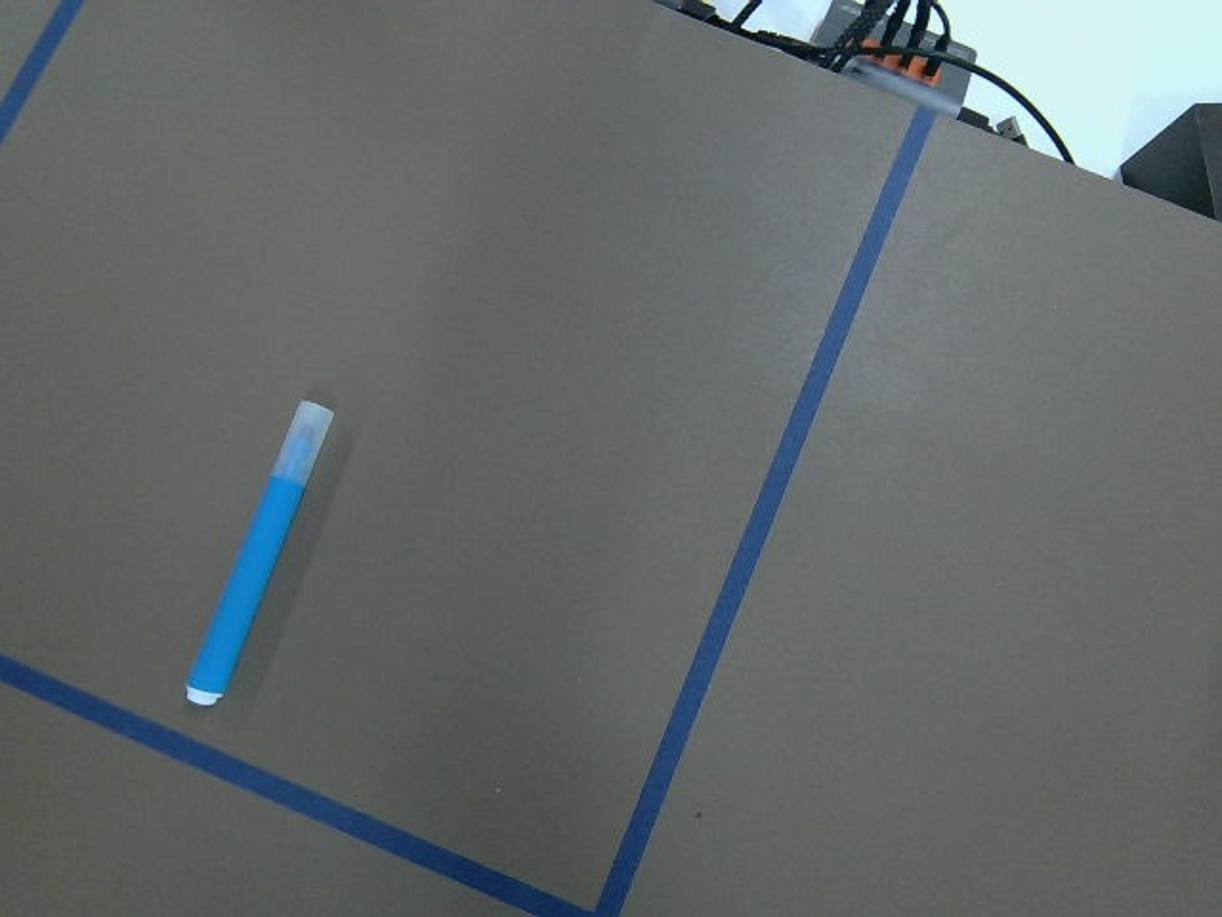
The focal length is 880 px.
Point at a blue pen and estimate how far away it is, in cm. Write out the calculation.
Location: (218, 658)
Opposite edges: (199, 703), (320, 406)
Size in pixels = sqrt((320 - 199)^2 + (703 - 406)^2) = 321 px
True size: about 13.3 cm
Distance from the camera = focal length * true size / size in pixels = 880 * 13.3 / 321 = 36.5 cm
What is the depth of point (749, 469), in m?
0.397
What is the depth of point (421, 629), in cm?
38.0
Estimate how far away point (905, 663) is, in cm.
38.5
